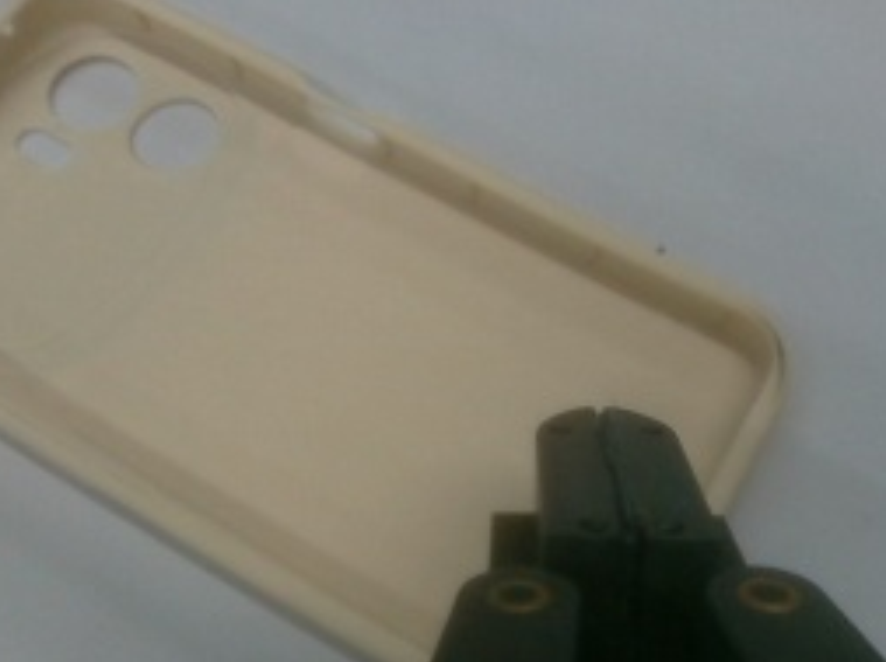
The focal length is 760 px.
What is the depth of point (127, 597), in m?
0.127
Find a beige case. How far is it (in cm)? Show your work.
Pixel: (274, 320)
Opposite edges: (164, 529), (393, 127)
Apparent size = √((393 − 164)² + (529 − 127)²) = 463 px
Actual size ≈ 8.9 cm
Depth = focal length × actual size / apparent size = 760 × 8.9 / 463 = 14.6 cm
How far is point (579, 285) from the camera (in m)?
0.143
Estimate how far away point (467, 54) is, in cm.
16.1
